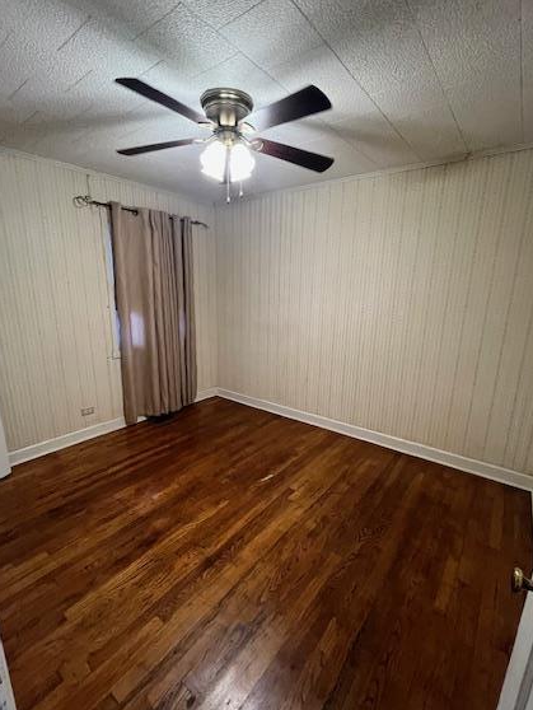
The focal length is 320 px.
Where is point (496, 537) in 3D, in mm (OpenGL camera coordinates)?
(1369, -1095, -1889)

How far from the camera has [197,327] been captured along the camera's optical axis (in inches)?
154

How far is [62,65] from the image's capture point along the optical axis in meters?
1.41

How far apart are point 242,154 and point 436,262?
1.76m

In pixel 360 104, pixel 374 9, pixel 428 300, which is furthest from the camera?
pixel 428 300

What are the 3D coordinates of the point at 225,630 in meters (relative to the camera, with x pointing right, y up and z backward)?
(-0.18, -1.19, -1.32)

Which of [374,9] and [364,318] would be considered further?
[364,318]

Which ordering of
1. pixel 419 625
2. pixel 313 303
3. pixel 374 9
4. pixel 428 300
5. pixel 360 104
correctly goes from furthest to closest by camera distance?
pixel 313 303 > pixel 428 300 > pixel 360 104 > pixel 419 625 > pixel 374 9

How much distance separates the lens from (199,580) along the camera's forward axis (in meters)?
1.55

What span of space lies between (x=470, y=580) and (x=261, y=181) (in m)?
3.27

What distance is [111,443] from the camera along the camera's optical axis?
2.91 meters

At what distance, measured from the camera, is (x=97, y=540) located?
70.3 inches

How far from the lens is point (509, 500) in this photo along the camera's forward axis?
2.23 metres

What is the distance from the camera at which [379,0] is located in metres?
1.12

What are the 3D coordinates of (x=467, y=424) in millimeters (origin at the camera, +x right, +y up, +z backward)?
(1607, -564, -2567)

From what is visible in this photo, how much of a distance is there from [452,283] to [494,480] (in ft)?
5.12

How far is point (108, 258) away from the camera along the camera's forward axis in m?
2.97

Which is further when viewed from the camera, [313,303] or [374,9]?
[313,303]

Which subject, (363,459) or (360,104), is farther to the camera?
(363,459)

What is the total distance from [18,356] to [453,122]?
341cm

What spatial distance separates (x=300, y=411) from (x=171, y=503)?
177 centimetres

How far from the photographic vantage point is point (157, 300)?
3270mm

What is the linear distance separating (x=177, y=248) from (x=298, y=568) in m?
3.09
